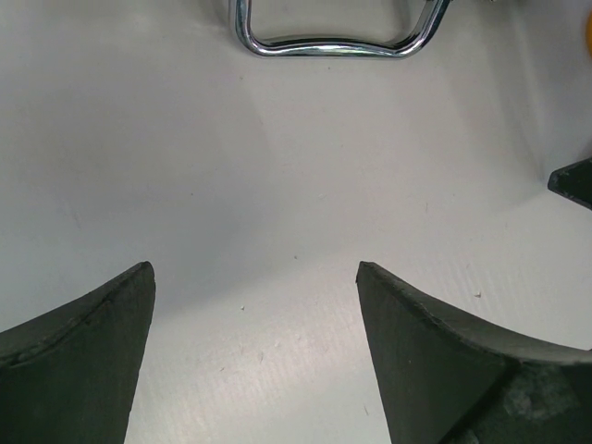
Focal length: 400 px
(1) The surface at (58, 336) and the surface at (255, 346): which is further from the camera? Reply in plain English.
Solution: The surface at (255, 346), by depth.
(2) Need depth of the silver handle seen at (332, 43) from the camera. A rough figure will do. Reply in plain English.
Solution: 21 centimeters from the camera.
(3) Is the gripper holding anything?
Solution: No, there is nothing between the gripper's fingers.
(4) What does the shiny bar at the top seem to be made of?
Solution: Polished metal
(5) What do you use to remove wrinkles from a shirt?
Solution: An iron or a steamer
(6) I need the actual distance from the surface at (211, 421) to the surface at (255, 346), not the on-screen one. A rough figure will do. Reply in plain English.
Solution: Roughly 4 centimeters.
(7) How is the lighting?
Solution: The lighting is soft and rather dim, with faint shadows on the pale surface.
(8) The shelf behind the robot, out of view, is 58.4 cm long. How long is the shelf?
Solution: The shelf is 58.4 cm long.
